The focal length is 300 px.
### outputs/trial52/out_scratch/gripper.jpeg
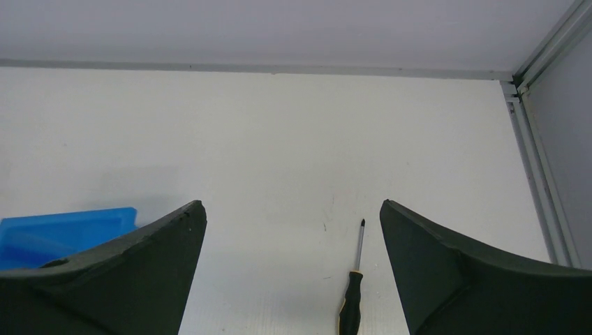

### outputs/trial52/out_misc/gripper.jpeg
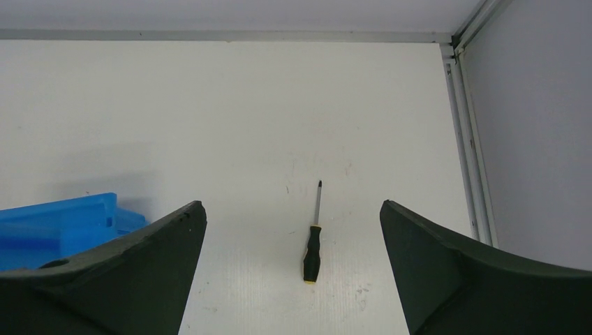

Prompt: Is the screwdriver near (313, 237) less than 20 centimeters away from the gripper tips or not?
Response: No.

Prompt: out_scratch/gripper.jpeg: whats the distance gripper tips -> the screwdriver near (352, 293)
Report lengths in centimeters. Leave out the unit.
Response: 26.3

